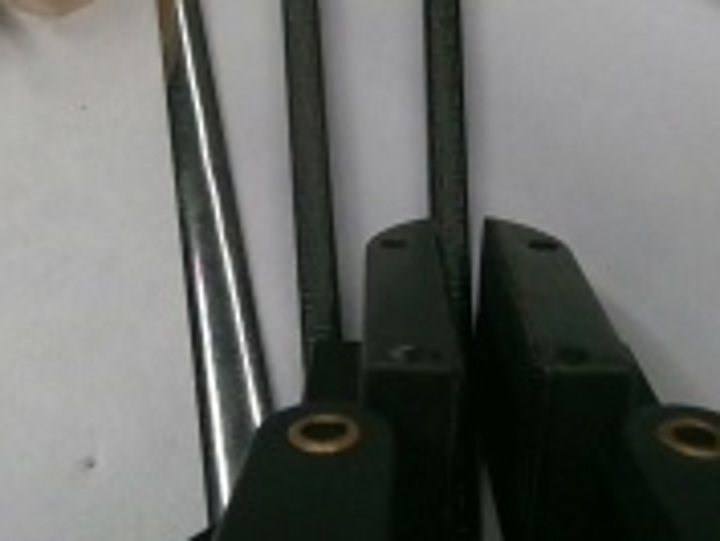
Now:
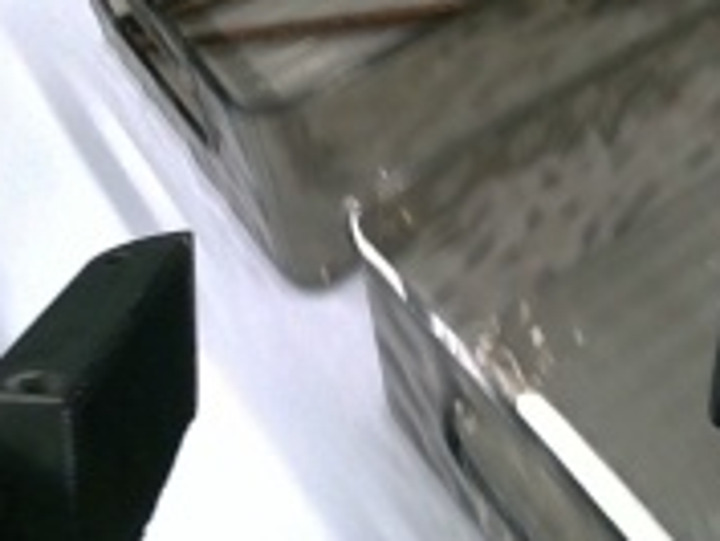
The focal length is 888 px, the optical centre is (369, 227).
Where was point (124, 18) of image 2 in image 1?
out of view
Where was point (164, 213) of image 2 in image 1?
out of view
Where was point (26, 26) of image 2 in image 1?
out of view
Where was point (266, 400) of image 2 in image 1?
out of view
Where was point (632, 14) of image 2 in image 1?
out of view
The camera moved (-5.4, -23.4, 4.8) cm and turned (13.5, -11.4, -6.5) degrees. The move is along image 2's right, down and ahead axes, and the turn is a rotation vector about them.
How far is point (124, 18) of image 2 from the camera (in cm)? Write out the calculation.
Same point in image 1: out of view, so can't triangulate
Estimated depth ≈ 28.8 cm
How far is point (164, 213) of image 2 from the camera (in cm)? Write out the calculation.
Same point in image 1: out of view, so can't triangulate
Estimated depth ≈ 27.9 cm
